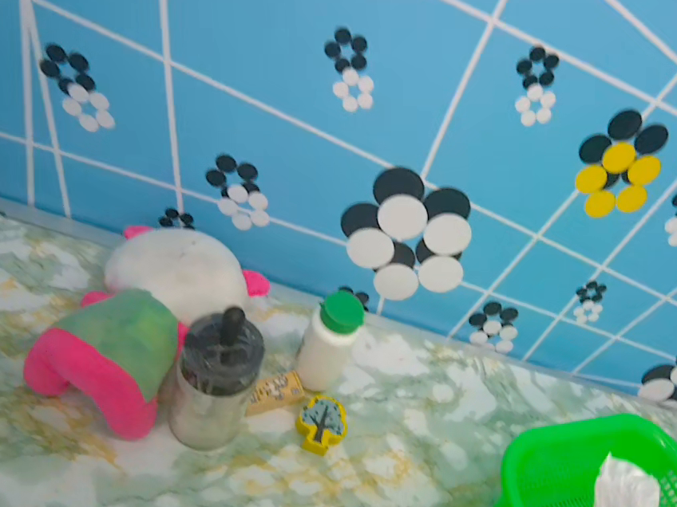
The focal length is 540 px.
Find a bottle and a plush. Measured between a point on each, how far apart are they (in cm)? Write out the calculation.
Bottle: pixel (335, 325), depth ≈ 49.9 cm
Plush: pixel (106, 351), depth ≈ 41.9 cm
Difference in the image plane ≈ 16.9 cm
Depth difference = 49.9 − 41.9 = 8.0 cm
Straight-line distance = √(difference in the image plane² + depth difference²) = √(16.9² + 8.0²) = 18.7 cm
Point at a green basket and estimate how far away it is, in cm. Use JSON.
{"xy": [553, 458], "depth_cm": 57.4}
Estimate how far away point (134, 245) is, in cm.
49.8
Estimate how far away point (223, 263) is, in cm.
51.6
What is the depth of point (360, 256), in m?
0.64
